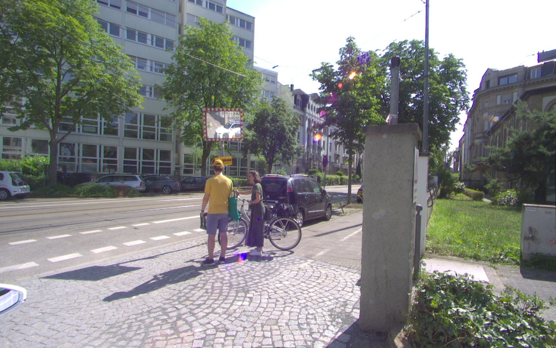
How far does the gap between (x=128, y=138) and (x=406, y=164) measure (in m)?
33.3

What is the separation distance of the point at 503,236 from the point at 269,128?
31202 mm

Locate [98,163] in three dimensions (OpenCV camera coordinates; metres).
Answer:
(-18.53, -1.61, 29.30)

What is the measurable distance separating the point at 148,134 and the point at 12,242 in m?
32.4

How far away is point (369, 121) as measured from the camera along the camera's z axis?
53.7 feet

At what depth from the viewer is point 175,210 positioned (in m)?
12.2

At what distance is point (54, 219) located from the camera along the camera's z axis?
888cm

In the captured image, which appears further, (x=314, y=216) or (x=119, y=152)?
(x=119, y=152)

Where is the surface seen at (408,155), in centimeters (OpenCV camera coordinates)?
(120, -22, 263)

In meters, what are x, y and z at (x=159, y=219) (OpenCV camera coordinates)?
(-4.02, 1.32, 9.60)

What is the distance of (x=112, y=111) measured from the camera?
1777 cm

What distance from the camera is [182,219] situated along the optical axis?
9.84m

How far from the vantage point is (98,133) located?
29.3 meters

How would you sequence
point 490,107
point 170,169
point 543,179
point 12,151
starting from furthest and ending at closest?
point 490,107, point 170,169, point 12,151, point 543,179

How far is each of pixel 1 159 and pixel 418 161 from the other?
32749mm

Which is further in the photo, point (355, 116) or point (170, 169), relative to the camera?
point (170, 169)

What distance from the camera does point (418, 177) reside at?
262cm

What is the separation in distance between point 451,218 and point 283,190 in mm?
5570

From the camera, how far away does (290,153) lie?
1654 inches

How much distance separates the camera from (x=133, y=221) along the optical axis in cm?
898

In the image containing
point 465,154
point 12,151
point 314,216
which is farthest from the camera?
point 465,154

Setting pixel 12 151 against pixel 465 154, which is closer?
pixel 12 151

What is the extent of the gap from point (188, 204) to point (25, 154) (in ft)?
67.3
